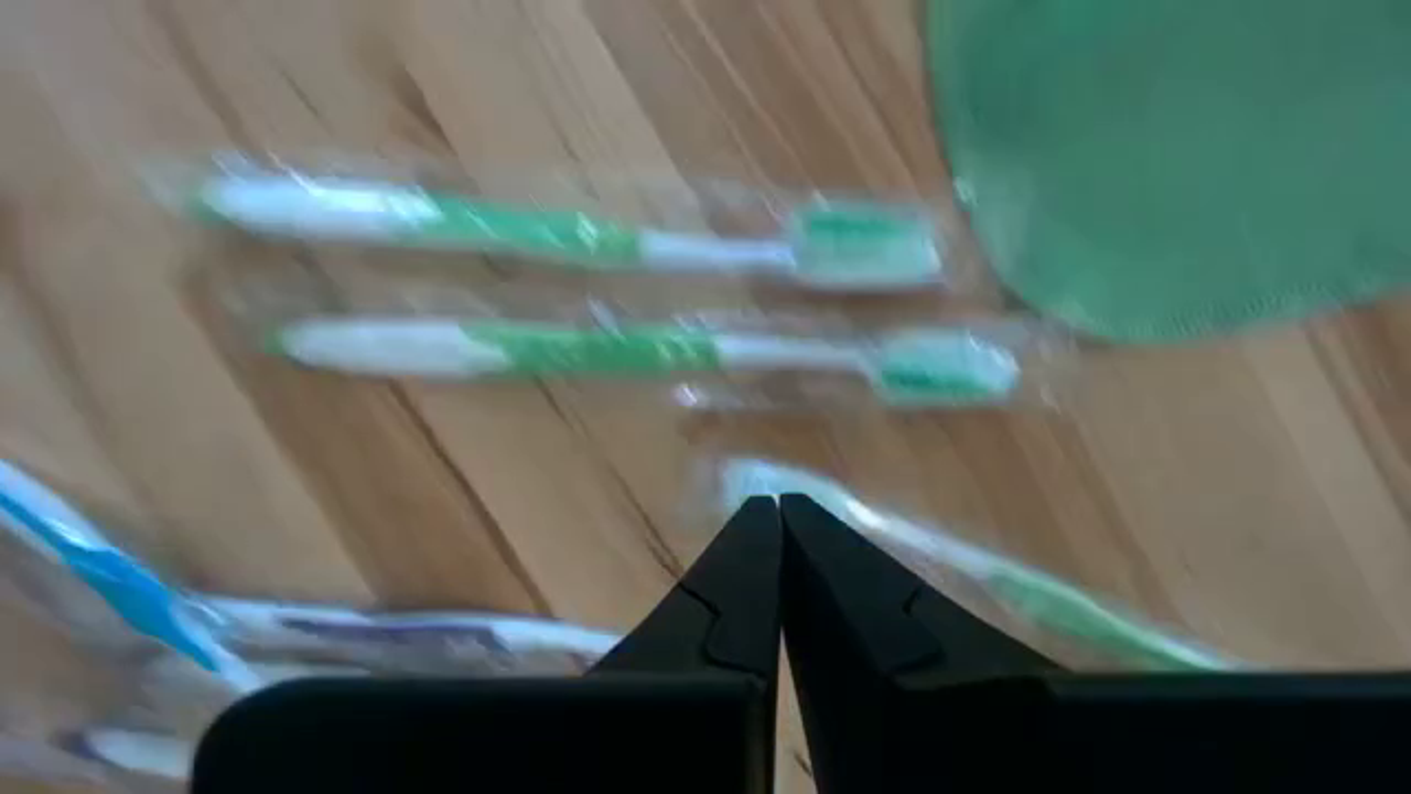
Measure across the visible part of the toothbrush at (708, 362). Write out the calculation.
Physical span ≈ 17.9 cm
Opposite edges: (280, 353), (1019, 370)
Span in the image = √((1019 − 280)² + (370 − 353)²) = 739 px
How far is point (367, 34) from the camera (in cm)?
16.6
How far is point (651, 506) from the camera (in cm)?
17.2
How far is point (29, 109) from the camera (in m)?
0.18
